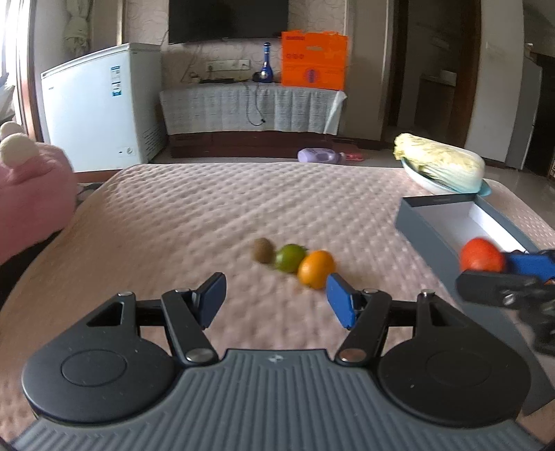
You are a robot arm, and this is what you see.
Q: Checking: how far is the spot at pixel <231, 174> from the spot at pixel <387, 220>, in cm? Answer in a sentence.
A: Going straight from the spot at pixel <231, 174> to the spot at pixel <387, 220> covers 26.4 cm.
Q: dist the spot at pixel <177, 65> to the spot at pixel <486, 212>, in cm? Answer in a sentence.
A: distance from the spot at pixel <177, 65> to the spot at pixel <486, 212> is roughly 217.1 cm
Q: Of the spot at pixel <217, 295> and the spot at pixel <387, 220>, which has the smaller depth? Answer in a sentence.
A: The spot at pixel <217, 295> and the spot at pixel <387, 220> differ in depth, and the closer of them is the spot at pixel <217, 295>.
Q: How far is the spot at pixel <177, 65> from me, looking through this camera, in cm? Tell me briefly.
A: The spot at pixel <177, 65> sits 170.9 cm from the camera.
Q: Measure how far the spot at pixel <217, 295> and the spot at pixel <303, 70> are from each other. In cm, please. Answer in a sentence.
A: Measured in 3D, the distance from the spot at pixel <217, 295> to the spot at pixel <303, 70> is 165.4 cm.
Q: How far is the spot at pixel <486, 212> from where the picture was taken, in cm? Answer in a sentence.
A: Looking through the camera, the spot at pixel <486, 212> is about 31.2 cm away.
